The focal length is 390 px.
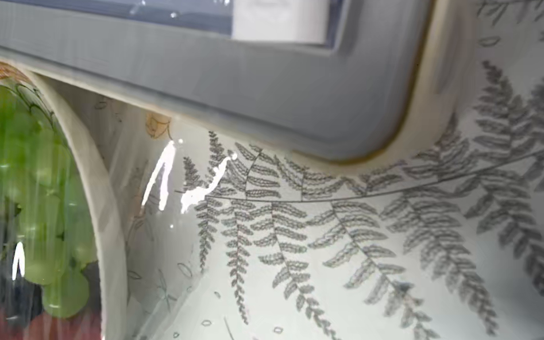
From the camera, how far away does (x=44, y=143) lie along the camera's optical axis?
17.6 centimetres

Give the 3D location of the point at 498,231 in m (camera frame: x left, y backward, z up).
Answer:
(-0.065, -0.118, -0.016)

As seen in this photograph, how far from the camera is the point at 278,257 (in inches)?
6.15

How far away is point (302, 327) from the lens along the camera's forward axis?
15.3cm

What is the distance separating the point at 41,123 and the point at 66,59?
0.082 m

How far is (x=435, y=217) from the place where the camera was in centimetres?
12.7

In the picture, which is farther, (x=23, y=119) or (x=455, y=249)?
(x=23, y=119)

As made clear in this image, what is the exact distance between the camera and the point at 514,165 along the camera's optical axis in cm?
11.5

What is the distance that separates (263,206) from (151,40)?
8.0 cm

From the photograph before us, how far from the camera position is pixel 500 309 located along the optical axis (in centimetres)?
12.0

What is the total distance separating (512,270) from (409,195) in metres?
0.033

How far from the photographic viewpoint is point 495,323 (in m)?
0.121

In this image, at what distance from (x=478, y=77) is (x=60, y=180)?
167mm

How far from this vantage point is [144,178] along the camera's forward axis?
19.0 centimetres

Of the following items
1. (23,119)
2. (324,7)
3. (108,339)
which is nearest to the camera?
(324,7)

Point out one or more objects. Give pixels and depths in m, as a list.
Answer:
- white slider (282, 8): 0.075 m

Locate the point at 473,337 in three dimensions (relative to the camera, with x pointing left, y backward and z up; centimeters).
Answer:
(-6.0, -12.4, -4.7)

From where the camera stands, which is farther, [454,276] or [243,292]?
[243,292]
